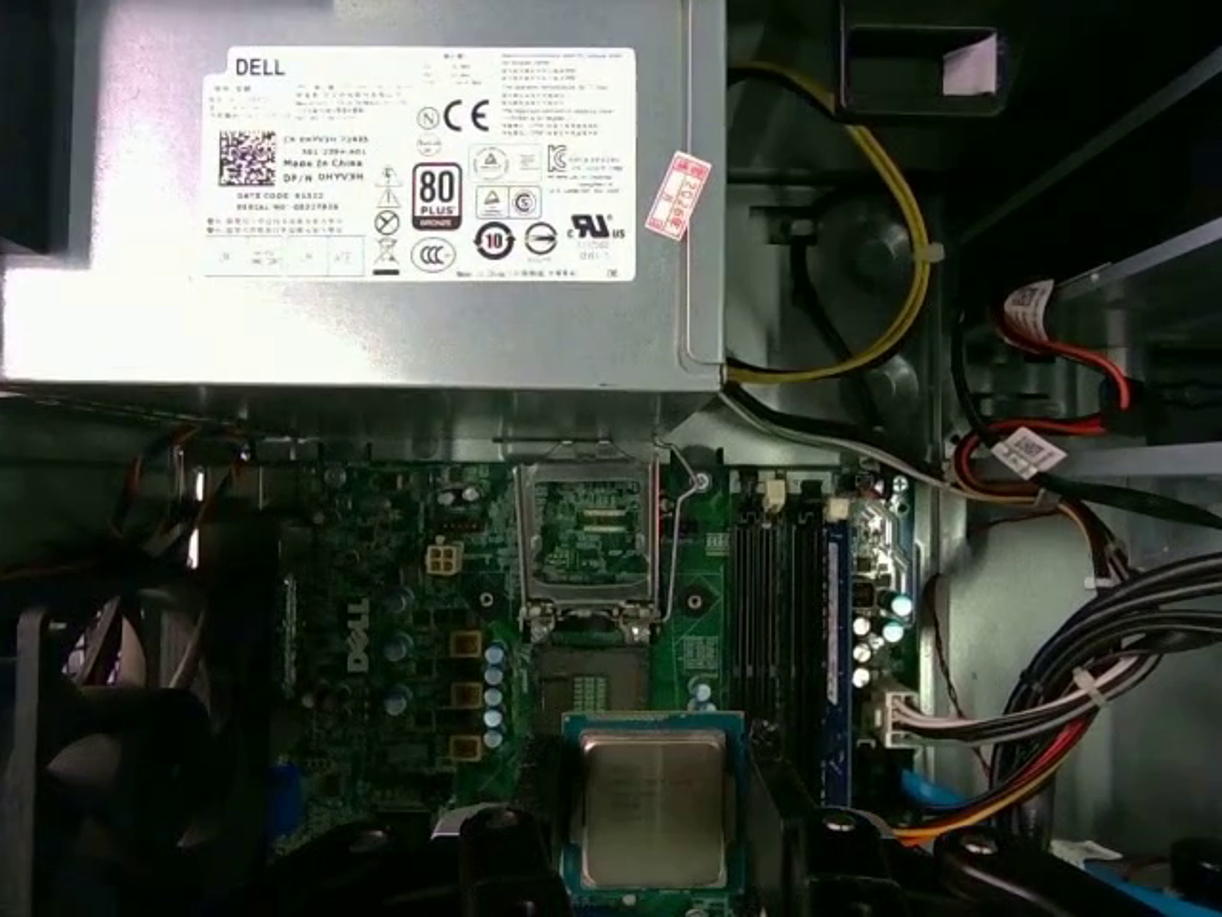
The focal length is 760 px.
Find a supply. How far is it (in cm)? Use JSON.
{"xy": [384, 344], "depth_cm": 13.4}
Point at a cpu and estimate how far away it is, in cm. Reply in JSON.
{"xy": [653, 805], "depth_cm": 15.1}
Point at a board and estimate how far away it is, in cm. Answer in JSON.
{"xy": [384, 629], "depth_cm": 27.3}
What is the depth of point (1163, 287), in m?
0.193
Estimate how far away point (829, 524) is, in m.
0.258
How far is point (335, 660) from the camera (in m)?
0.272
